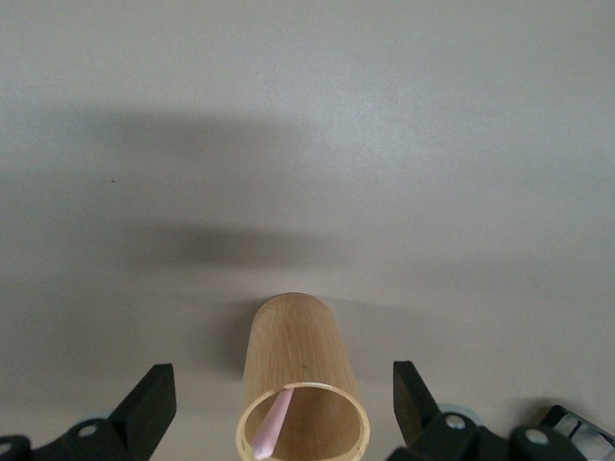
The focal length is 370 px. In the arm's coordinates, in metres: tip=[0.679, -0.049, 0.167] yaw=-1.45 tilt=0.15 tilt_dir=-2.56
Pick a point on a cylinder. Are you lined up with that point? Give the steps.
Cylinder: pixel (295, 346)
Spot straight below the gripper: (282, 254)
Offset right in the picture ≈ 0.007 m
Offset up in the picture ≈ -0.041 m
Picture right, in the arm's axes = (cos(yaw), sin(yaw)) = (cos(-1.45), sin(-1.45)) = (0.121, -0.993)
Picture up, in the arm's axes = (-sin(yaw), cos(yaw)) = (0.993, 0.121)
Move = offset right * picture right + offset up * picture up = 0.007 * (0.121, -0.993) + (-0.041) * (0.993, 0.121) = (-0.040, -0.012) m
Goal = tip + move = (0.679, -0.049) + (-0.040, -0.012) = (0.639, -0.061) m
Length of the move = sqrt((-0.040)^2 + (-0.012)^2) = 0.042 m
Lined up (within 0.02 m)? 0.042 >= 0.02, so no
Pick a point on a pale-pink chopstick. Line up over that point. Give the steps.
Pale-pink chopstick: pixel (265, 439)
Spot straight below the gripper: (282, 254)
Offset right in the picture ≈ -0.011 m
Offset up in the picture ≈ -0.052 m
Picture right, in the arm's axes = (cos(yaw), sin(yaw)) = (cos(-1.45), sin(-1.45)) = (0.121, -0.993)
Picture up, in the arm's axes = (-sin(yaw), cos(yaw)) = (0.993, 0.121)
Move = offset right * picture right + offset up * picture up = -0.011 * (0.121, -0.993) + (-0.052) * (0.993, 0.121) = (-0.053, 0.005) m
Goal = tip + move = (0.679, -0.049) + (-0.053, 0.005) = (0.626, -0.044) m
Length of the move = sqrt((-0.053)^2 + 0.005^2) = 0.053 m
Already lined up (within 0.02 m)? 0.053 >= 0.02, so no
